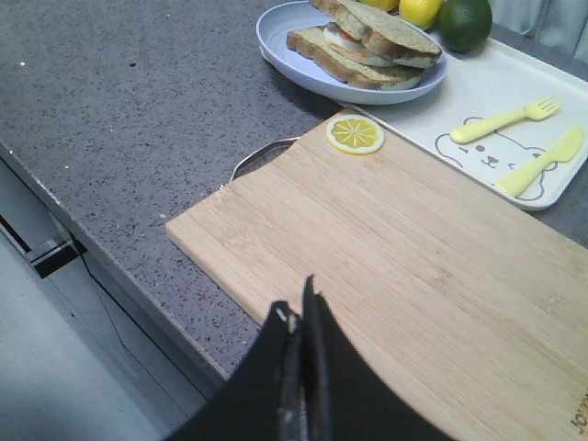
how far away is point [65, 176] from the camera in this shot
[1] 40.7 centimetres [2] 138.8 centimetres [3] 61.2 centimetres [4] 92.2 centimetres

1

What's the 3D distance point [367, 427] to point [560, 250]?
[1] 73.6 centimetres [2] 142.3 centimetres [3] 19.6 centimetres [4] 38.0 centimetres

4

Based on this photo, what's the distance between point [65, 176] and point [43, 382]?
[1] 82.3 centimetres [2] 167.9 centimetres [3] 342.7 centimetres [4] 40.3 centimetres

1

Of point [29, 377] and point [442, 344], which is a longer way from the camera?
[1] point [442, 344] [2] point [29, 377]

2

